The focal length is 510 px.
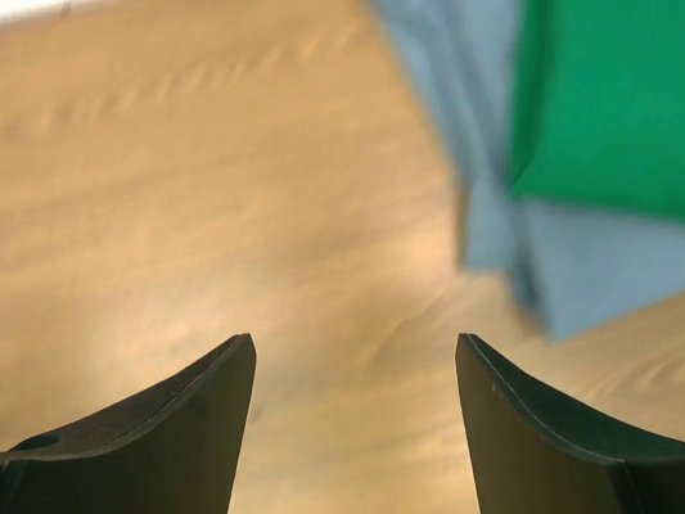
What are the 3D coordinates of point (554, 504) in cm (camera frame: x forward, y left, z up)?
(6.8, -3.0, -3.5)

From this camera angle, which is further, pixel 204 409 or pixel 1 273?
pixel 1 273

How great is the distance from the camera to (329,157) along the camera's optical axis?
0.980 ft

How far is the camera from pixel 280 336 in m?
0.30

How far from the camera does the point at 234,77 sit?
0.30 metres

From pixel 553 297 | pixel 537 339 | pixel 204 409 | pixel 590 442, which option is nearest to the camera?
pixel 590 442

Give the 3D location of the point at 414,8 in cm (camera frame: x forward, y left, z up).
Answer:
(27.7, -3.9, 13.5)

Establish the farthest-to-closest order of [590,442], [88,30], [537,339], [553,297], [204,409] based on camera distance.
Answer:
[88,30] > [537,339] > [553,297] > [204,409] > [590,442]

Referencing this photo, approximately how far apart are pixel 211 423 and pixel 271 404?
0.19 metres

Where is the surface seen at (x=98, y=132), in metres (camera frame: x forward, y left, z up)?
(0.308, 0.144, 0.073)

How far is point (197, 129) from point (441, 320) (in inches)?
7.17

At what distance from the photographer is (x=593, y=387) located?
28.5cm

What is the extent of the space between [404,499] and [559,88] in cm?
24.0

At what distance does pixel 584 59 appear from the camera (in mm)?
232

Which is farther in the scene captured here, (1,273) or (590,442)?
(1,273)

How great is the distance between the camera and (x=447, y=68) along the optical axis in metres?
0.28

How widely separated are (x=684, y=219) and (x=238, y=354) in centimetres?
22.7

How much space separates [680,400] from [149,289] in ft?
1.06

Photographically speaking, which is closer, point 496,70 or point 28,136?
point 496,70

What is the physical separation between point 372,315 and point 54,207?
0.20 metres

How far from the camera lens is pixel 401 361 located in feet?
0.96

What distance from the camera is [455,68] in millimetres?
271

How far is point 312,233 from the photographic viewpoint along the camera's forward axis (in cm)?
29.8
